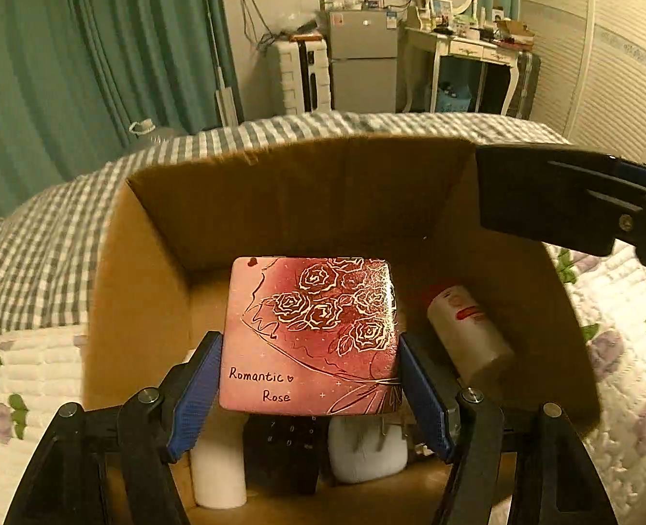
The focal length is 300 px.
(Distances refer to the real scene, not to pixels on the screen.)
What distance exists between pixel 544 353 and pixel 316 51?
1.599m

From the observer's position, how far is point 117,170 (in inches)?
12.57

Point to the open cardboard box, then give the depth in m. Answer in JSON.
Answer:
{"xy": [138, 292], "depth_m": 0.137}

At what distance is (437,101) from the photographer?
1.597m

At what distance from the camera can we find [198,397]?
8.2 centimetres

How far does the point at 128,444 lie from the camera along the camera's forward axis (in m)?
0.051

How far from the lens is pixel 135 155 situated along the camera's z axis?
0.340m

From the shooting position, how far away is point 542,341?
0.417 ft

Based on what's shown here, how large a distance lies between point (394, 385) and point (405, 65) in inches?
83.93

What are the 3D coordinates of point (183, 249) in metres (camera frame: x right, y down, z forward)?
(-0.099, -0.009, 0.195)

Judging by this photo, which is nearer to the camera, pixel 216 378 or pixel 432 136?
pixel 216 378

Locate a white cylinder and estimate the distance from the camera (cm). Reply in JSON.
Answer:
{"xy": [218, 475], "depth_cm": 12.8}

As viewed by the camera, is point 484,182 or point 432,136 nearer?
point 484,182

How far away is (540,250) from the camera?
127mm

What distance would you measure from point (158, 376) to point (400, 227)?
0.202 m

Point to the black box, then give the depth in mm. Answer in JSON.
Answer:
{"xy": [544, 195], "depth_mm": 84}

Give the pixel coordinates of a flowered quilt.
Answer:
[631, 393]

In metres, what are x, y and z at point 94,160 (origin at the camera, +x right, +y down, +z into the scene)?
(-1.326, -0.599, 1.286)

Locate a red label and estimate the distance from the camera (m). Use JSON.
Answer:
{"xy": [469, 312], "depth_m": 0.167}

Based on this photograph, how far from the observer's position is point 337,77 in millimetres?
1413

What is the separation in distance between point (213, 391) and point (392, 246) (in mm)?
186

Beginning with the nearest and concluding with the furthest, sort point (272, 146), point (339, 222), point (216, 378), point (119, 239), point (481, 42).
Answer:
1. point (216, 378)
2. point (119, 239)
3. point (272, 146)
4. point (339, 222)
5. point (481, 42)
